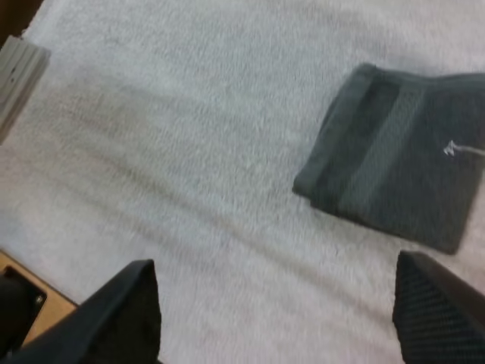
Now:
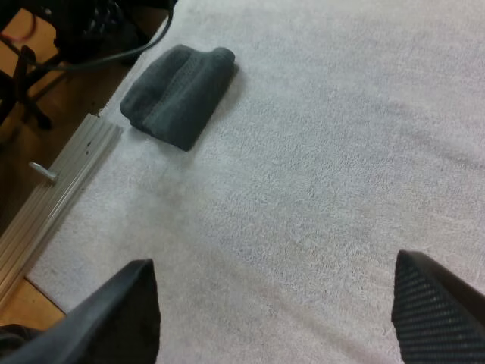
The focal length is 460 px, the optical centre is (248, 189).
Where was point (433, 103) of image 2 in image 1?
[388, 12]
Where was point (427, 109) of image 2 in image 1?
[381, 19]
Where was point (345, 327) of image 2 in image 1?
[299, 251]
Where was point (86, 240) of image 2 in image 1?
[20, 176]
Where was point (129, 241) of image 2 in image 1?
[67, 176]
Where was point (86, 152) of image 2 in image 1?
[11, 80]
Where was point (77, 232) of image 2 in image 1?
[9, 168]
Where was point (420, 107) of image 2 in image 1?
[375, 17]
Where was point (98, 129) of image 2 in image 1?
[22, 53]
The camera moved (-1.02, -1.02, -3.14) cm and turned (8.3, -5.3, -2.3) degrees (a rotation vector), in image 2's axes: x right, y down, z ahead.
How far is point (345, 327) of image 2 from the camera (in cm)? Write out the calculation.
In image 1: (299, 251)
Lens distortion: small
Without the rotation = (299, 251) rotated by (-8.3, 5.3, 2.3) degrees = (341, 325)
Disparity in x = 341 − 345 = -4 px, too small to triangulate
Depth ≈ 45.4 cm
